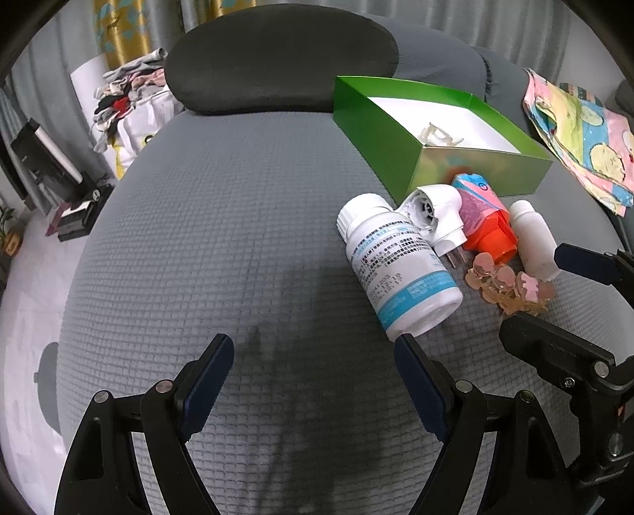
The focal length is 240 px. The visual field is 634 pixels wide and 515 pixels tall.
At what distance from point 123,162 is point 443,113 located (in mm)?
717

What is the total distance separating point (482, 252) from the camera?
0.160m

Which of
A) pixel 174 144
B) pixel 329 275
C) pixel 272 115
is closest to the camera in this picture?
pixel 329 275

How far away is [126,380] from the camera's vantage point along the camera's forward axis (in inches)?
4.90

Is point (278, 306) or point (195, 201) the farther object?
point (195, 201)

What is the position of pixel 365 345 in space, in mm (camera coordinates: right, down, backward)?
(32, 48, -149)

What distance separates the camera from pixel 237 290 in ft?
0.549

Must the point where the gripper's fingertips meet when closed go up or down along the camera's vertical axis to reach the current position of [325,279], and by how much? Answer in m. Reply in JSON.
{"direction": "up", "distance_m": 0.028}

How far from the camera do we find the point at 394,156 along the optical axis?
0.638 feet

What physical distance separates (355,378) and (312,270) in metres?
0.081

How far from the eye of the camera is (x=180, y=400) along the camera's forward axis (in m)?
0.062

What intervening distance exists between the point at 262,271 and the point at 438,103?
15.66 inches

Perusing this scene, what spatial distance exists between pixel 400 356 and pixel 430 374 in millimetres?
25

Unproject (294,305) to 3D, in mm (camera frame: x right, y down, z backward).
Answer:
(-14, 24, -163)

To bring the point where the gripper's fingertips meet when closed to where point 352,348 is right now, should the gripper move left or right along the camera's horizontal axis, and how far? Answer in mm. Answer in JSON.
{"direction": "right", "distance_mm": 24}

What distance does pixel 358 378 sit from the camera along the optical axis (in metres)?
0.138

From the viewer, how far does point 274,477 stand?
0.338ft

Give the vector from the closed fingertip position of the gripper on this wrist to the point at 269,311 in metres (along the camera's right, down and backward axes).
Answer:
(-0.030, -0.007, -0.030)

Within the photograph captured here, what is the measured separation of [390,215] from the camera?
146 millimetres

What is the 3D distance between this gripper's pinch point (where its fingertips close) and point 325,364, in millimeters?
27

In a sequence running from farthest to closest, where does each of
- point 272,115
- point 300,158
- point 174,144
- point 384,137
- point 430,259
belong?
point 272,115 > point 174,144 > point 300,158 > point 384,137 > point 430,259

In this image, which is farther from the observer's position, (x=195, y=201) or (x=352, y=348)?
(x=195, y=201)

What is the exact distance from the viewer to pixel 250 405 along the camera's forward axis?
0.127 meters

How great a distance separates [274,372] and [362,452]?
0.241ft

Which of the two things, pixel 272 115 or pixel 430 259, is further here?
pixel 272 115

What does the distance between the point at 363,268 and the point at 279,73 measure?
0.334 m

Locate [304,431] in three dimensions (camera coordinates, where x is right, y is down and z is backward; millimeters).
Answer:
(-6, 94, -120)
